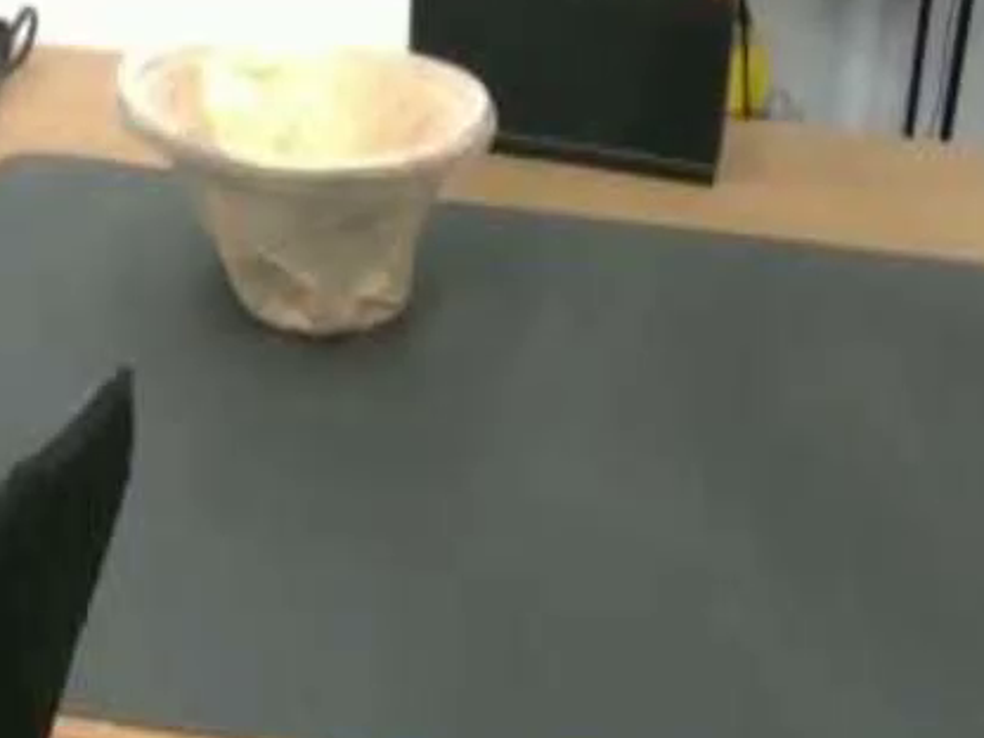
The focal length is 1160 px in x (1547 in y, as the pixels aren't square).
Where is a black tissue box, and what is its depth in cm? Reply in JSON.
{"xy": [599, 55], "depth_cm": 69.6}
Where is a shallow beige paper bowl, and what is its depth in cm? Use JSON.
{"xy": [292, 197], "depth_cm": 41.4}
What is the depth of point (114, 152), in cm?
66.9
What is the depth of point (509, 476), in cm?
39.9
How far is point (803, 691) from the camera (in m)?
0.319
